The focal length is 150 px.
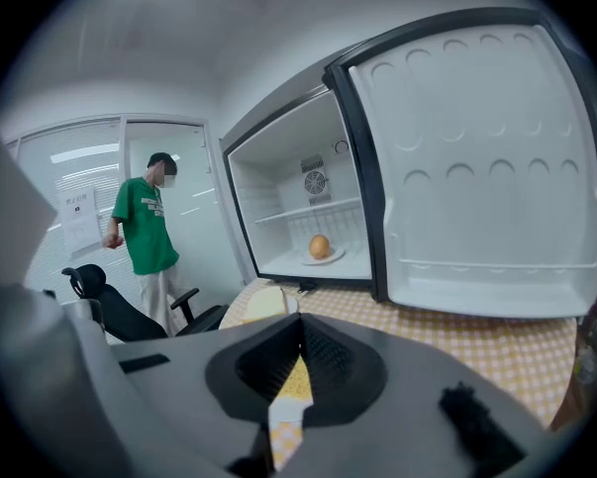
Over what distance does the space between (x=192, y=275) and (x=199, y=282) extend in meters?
0.107

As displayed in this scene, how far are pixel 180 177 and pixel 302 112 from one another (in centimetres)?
161.0

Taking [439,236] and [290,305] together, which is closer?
[439,236]

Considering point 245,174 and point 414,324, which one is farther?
point 245,174

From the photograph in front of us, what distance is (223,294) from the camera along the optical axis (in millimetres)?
1601

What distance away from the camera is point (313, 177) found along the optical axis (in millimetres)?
512

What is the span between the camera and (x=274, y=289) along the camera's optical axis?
17.01 inches

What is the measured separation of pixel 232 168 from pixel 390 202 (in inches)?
18.25

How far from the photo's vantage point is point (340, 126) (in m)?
0.348

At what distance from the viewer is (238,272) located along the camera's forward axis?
179.0cm

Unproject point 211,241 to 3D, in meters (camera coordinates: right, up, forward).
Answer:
(-0.970, -0.034, 1.539)

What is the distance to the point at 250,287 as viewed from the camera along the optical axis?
565mm

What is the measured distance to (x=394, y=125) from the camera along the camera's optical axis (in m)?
0.149

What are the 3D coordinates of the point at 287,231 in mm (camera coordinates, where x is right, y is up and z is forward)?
(-47, 34, 643)

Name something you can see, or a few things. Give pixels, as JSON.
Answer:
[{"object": "corn", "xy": [294, 381]}]

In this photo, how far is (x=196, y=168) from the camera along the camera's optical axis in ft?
4.571

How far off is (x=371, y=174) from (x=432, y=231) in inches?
4.68

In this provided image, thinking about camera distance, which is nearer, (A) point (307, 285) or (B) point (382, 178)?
(B) point (382, 178)
